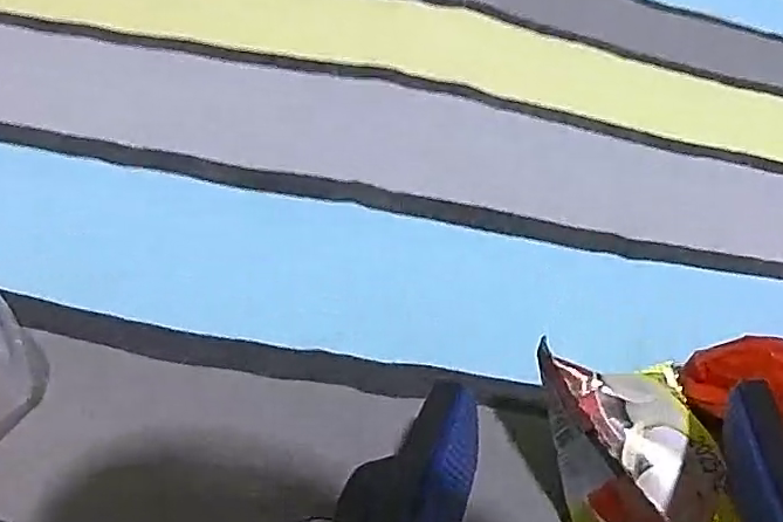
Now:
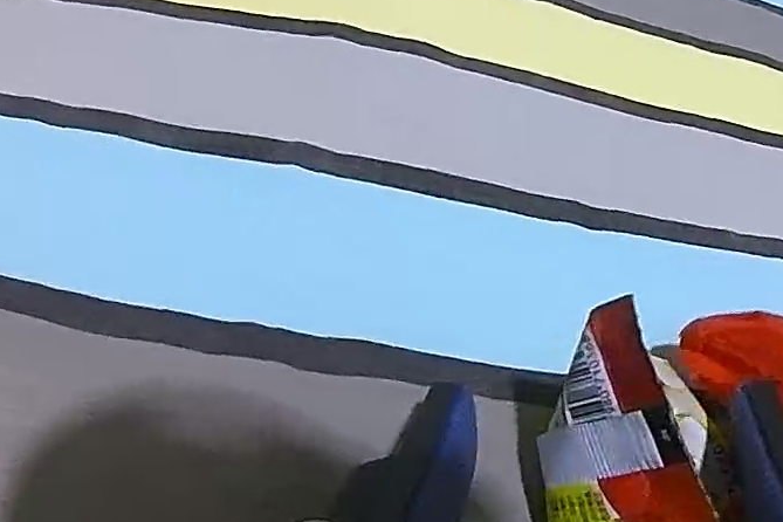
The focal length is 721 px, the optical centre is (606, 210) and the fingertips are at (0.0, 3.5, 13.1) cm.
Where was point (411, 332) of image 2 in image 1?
[461, 356]
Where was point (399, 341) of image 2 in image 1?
[453, 364]
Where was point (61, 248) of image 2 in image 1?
[132, 282]
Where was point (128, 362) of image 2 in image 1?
[200, 387]
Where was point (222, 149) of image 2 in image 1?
[282, 188]
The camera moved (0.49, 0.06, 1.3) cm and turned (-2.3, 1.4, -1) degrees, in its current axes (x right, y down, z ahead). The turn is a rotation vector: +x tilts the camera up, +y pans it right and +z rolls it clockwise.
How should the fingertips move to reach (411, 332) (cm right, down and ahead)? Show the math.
Match in image 1: (461, 356)
Lens distortion: too large to triangulate
Estimated depth ≈ 14.3 cm
Right of the camera ≈ -4.0 cm
Down from the camera ≈ 2.5 cm
Offset = (right, down, depth) - fingertips = (-4.0, 2.5, 14.3) - (0.0, 3.5, 13.1) = (-4.0, -1.0, 1.2) cm
If I closed now, would that point be between the fingertips? no
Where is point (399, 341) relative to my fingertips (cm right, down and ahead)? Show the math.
Match in image 1: (453, 364)
Lens distortion: too large to triangulate
Estimated depth ≈ 14.0 cm
Right of the camera ≈ -4.2 cm
Down from the camera ≈ 2.6 cm
Offset = (right, down, depth) - fingertips = (-4.2, 2.6, 14.0) - (0.0, 3.5, 13.1) = (-4.2, -0.9, 0.9) cm
If I closed now, would that point be between the fingertips? maybe
